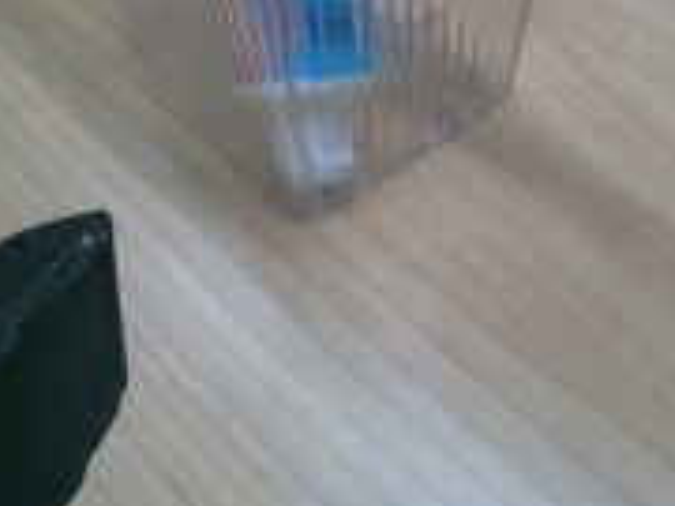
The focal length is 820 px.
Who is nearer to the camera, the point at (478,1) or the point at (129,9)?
The point at (478,1).
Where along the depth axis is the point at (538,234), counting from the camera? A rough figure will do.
213 mm.
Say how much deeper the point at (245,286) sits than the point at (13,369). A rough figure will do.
138 mm.
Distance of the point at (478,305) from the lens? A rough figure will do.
202 mm.
